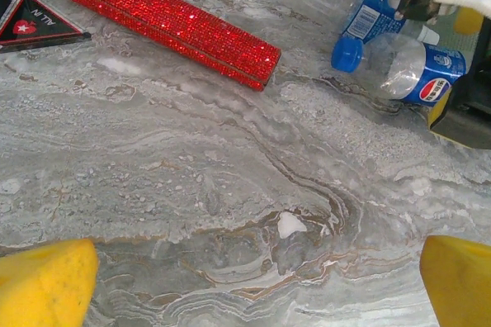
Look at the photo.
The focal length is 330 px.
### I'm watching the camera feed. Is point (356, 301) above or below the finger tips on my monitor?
In the picture, point (356, 301) is below the finger tips.

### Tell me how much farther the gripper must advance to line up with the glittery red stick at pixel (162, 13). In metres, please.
Something like 0.19 metres.

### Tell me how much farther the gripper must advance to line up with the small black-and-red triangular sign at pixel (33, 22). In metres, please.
Something like 0.19 metres.

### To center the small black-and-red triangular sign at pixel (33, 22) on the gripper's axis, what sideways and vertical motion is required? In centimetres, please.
Move 17 centimetres to the left and 4 centimetres up.

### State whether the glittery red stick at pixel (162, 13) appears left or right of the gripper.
My answer: left.

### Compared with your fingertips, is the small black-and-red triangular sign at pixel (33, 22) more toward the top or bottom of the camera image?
The small black-and-red triangular sign at pixel (33, 22) is nearer the top of the camera image than the fingertips.

